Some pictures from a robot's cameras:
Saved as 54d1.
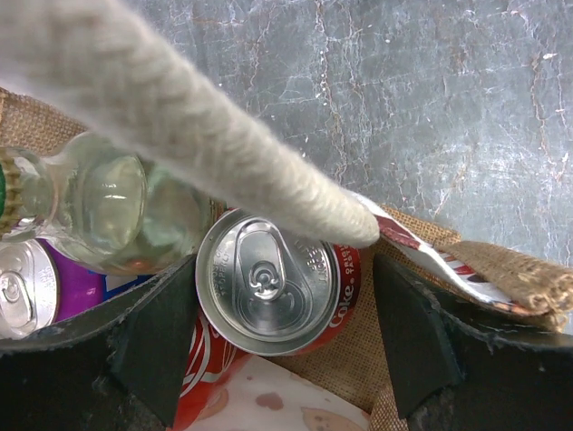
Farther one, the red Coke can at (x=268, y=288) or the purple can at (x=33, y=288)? the purple can
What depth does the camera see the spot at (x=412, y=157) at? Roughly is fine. 0.22 m
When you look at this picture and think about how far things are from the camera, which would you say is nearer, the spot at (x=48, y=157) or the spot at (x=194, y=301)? the spot at (x=48, y=157)
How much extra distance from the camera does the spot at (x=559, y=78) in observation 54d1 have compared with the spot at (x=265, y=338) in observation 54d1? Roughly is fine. 0.07 m
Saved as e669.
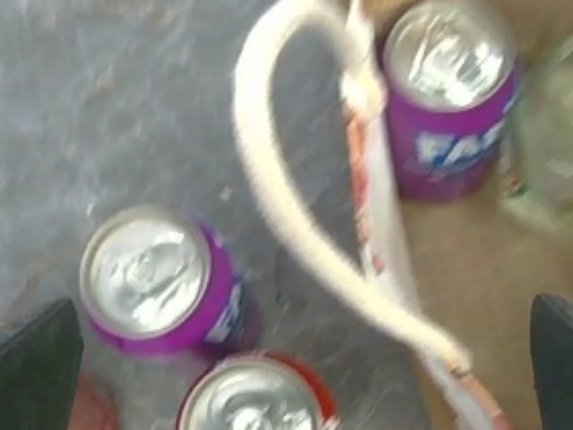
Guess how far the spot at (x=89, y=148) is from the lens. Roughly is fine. 0.48 m
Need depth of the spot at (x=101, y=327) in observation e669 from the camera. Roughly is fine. 0.33 m
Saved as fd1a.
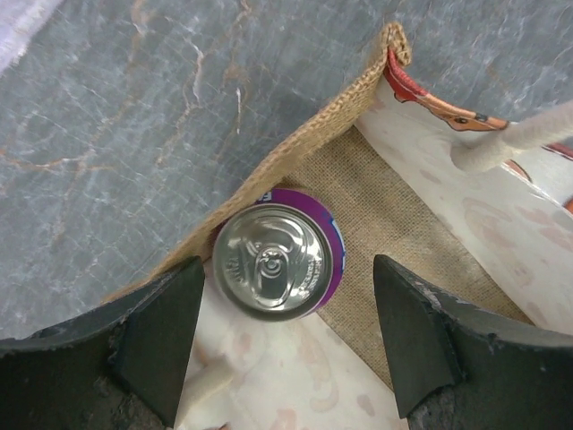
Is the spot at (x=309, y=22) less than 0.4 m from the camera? yep
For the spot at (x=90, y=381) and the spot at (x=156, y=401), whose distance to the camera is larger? the spot at (x=156, y=401)
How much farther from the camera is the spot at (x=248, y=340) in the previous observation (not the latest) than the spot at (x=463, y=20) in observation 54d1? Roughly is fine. 0.20 m
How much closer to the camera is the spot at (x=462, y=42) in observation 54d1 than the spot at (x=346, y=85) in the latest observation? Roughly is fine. 0.04 m
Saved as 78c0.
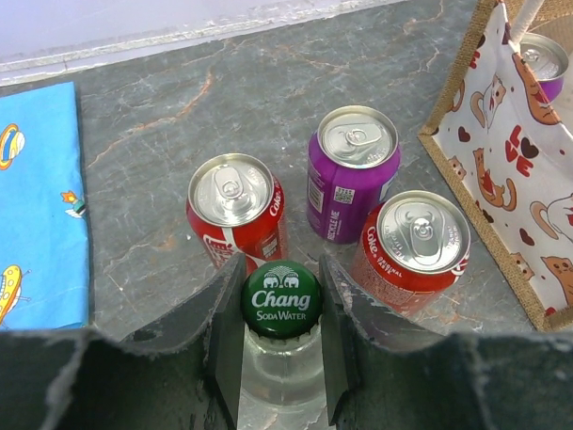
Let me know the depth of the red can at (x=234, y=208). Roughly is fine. 0.22 m
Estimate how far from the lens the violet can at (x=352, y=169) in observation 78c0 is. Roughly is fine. 0.24 m
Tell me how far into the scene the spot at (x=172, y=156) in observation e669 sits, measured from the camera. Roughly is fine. 0.47 m
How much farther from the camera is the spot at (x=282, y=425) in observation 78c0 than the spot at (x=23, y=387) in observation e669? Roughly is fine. 0.15 m
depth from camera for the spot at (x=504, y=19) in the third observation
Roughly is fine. 0.24 m
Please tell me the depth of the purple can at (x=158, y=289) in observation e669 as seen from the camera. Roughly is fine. 0.33 m
